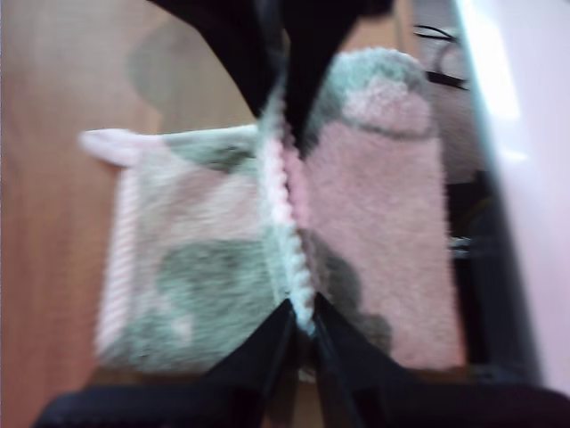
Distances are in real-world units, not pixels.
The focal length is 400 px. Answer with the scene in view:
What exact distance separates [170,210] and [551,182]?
0.202 m

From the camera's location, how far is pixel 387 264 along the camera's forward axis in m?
0.175

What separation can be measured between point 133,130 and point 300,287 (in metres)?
0.189

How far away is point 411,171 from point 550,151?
0.279 feet

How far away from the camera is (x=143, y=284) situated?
0.697 ft

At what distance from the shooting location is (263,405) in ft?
0.253

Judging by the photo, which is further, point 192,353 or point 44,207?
point 44,207

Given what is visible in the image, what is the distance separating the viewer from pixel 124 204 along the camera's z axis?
0.751 feet

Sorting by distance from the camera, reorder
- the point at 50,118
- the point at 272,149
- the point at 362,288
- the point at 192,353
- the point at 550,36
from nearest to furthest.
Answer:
the point at 272,149 → the point at 362,288 → the point at 192,353 → the point at 550,36 → the point at 50,118

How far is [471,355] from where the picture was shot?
194 mm

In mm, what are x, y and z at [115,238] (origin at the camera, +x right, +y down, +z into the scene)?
(-98, 11, 226)

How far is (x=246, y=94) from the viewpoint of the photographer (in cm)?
15.4

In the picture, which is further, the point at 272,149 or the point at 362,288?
the point at 362,288

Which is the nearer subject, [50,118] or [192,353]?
[192,353]

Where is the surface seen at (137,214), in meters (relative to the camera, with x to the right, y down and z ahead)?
(-0.085, -0.002, 0.224)

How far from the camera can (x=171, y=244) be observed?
8.68 inches

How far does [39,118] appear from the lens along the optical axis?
27.2 centimetres

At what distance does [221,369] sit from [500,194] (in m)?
0.184

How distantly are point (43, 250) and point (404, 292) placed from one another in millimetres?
211

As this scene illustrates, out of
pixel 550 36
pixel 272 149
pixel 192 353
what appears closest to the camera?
pixel 272 149

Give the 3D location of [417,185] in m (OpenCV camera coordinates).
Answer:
(0.058, -0.016, 0.187)

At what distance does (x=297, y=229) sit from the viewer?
135 millimetres

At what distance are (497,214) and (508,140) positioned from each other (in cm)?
4.2
